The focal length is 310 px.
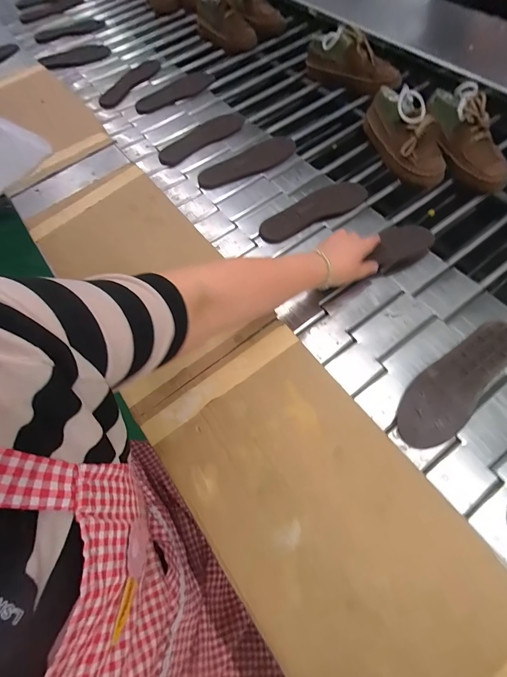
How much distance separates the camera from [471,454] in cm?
40.9

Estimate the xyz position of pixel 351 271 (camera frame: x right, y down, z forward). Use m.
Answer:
(0.153, -0.104, 0.485)

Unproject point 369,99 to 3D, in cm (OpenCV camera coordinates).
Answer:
(26.6, -54.4, 71.0)

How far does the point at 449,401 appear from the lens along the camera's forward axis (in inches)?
17.02

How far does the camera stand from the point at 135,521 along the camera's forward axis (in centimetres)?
26.4

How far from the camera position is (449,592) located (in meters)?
0.321

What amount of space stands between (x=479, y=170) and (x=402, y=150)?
151mm

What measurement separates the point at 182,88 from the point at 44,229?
554 mm

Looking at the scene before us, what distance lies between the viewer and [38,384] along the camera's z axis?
19.0 cm

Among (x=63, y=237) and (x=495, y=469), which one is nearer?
(x=495, y=469)

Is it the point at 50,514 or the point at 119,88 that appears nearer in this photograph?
the point at 50,514

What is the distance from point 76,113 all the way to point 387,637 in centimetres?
121.9

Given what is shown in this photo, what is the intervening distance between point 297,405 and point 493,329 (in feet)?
1.064

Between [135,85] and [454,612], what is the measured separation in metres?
1.248

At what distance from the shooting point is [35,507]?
19.4 centimetres

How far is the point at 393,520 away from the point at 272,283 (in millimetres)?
308

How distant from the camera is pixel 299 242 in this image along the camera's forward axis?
0.592 m

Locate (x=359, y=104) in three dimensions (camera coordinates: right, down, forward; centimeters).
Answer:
(25.0, -54.9, 73.1)

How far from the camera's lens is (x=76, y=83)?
38.28 inches

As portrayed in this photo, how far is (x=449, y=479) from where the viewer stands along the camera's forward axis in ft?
1.319

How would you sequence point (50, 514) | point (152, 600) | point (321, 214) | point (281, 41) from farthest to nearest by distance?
1. point (281, 41)
2. point (321, 214)
3. point (152, 600)
4. point (50, 514)

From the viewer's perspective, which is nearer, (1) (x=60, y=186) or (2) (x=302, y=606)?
(2) (x=302, y=606)

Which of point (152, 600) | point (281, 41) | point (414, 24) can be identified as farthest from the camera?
point (414, 24)
